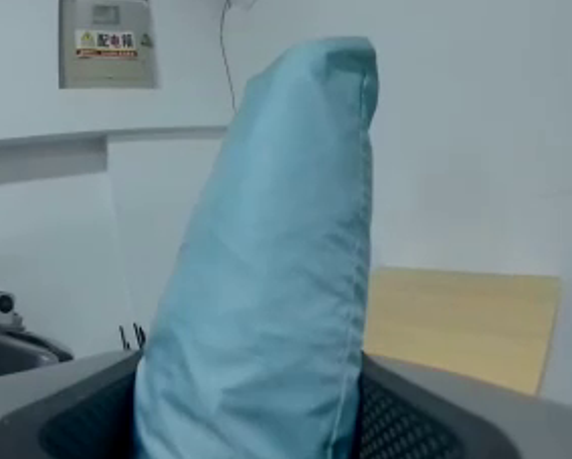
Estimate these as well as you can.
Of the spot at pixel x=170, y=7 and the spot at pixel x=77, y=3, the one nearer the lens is the spot at pixel x=77, y=3.
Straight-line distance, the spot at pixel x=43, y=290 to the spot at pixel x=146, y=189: 63.5 centimetres.
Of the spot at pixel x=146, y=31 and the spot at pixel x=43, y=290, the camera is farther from the spot at pixel x=146, y=31.
